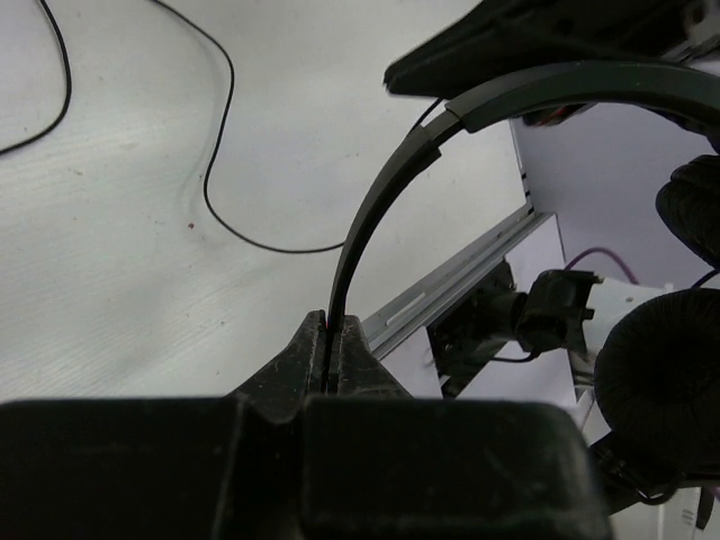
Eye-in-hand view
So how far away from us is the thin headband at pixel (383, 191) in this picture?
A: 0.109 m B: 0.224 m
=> A: 0.109 m
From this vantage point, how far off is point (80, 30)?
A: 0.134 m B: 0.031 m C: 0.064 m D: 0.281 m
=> D: 0.281 m
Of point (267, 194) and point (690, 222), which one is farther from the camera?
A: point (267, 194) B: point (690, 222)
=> A: point (267, 194)
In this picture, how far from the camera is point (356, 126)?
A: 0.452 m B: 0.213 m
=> A: 0.452 m
